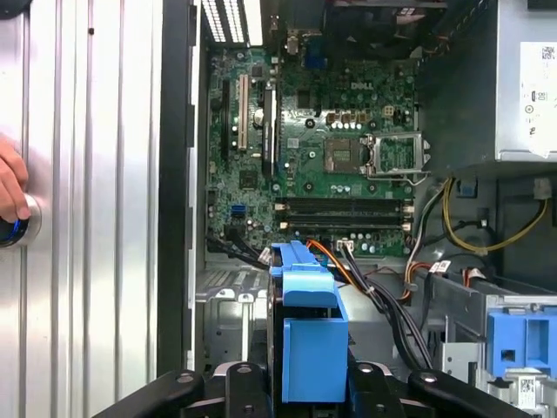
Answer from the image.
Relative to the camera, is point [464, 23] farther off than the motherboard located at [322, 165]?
no
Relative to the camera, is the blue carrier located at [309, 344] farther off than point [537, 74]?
no
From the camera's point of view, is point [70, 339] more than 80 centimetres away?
no
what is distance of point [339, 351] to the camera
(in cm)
around 11 centimetres
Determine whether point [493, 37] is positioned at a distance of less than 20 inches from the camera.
yes
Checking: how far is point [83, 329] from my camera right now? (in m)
around 0.43 metres
